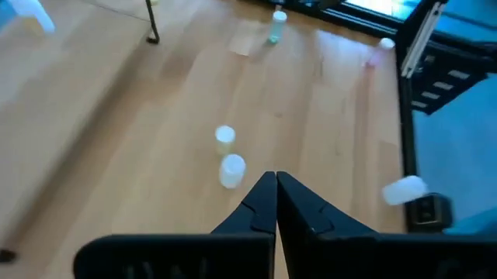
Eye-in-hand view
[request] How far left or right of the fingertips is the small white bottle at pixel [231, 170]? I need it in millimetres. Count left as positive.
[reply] 36
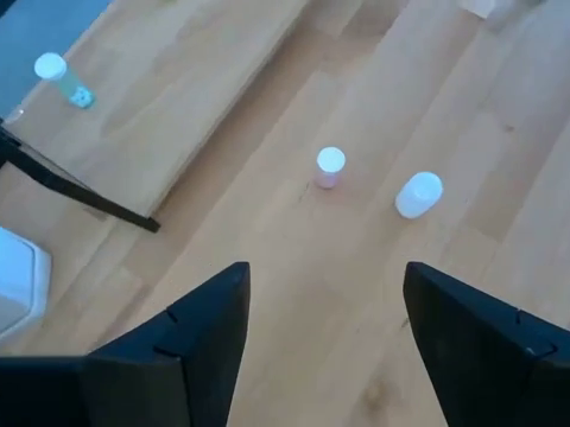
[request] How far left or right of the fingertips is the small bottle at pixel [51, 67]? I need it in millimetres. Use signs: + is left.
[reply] 236
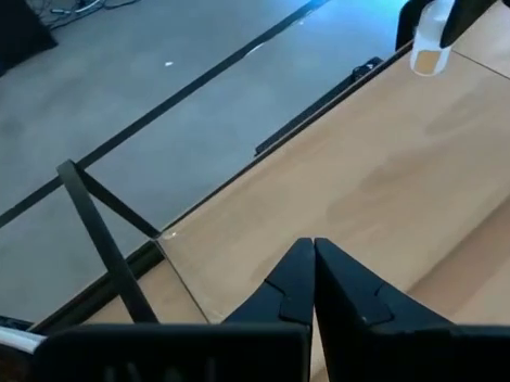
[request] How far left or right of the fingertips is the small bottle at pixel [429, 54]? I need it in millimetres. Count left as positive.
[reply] -125
